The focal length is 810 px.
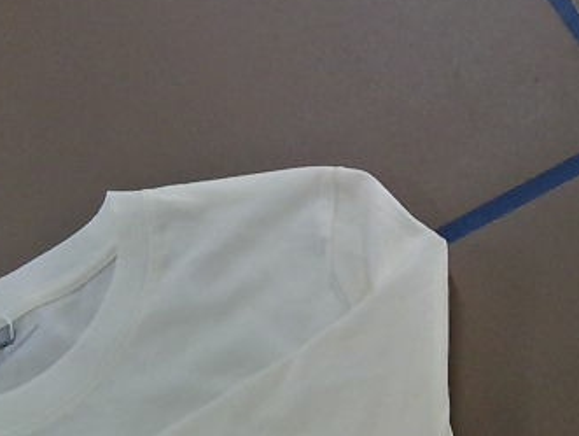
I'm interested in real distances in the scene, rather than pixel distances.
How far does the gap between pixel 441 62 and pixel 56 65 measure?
23.9 cm

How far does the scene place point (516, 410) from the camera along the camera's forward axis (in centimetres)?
37.5

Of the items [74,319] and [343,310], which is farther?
[74,319]

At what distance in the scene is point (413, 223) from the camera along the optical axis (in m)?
0.411

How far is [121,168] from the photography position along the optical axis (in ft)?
1.562

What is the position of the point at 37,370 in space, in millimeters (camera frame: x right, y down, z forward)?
(-136, 82, 450)

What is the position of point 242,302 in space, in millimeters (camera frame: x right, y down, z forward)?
(-24, 44, 426)

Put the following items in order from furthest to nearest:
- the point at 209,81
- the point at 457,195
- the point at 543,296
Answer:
1. the point at 209,81
2. the point at 457,195
3. the point at 543,296

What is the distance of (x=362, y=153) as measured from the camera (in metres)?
0.436

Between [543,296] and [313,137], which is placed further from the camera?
[313,137]

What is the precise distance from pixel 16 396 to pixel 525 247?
28.1 centimetres

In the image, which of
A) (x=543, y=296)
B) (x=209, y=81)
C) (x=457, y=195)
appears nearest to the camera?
(x=543, y=296)

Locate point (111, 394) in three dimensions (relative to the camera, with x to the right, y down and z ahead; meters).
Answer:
(-0.093, 0.092, 0.434)

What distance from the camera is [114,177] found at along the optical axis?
1.559 feet

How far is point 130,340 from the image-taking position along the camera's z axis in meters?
0.440

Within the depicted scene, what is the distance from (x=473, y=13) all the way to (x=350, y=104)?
8.4 cm

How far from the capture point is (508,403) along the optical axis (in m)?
0.377

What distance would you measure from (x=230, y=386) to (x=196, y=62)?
0.626ft

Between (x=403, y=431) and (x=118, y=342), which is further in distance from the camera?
(x=118, y=342)

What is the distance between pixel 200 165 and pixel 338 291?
0.373ft

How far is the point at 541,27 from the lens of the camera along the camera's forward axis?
425 mm

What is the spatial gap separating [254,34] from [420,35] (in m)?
0.099

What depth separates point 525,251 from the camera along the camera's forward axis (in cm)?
39.5
